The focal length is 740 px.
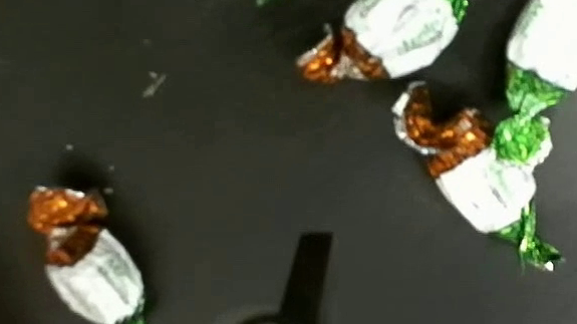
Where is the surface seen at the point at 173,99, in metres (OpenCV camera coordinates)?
(-0.029, -0.016, 0.195)

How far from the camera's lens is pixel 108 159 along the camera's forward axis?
0.203 m

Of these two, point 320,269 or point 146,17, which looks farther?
point 146,17

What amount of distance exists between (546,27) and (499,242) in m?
0.069

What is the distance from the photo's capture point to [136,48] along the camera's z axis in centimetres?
19.0

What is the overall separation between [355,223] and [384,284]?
23 mm

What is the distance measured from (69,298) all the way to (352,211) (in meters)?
0.079

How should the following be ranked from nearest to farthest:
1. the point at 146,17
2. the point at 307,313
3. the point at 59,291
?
the point at 307,313 < the point at 146,17 < the point at 59,291

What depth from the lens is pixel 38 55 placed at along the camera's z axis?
19.2 centimetres

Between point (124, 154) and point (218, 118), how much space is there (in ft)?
0.088

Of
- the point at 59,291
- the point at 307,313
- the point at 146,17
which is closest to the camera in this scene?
the point at 307,313

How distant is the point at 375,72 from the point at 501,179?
43 millimetres

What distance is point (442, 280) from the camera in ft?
0.702

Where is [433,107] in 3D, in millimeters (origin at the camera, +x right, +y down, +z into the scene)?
(38, -14, 192)

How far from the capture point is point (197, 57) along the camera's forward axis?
7.47 inches

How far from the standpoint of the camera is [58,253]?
0.199 m

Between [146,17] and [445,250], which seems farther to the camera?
[445,250]

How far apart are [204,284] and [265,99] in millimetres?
60

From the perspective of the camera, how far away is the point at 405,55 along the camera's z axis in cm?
17.3

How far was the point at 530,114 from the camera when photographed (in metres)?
0.180

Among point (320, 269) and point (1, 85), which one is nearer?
point (320, 269)

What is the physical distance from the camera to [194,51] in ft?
0.620

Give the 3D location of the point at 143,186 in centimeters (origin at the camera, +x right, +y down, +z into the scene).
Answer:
(-3.8, 0.7, 20.5)
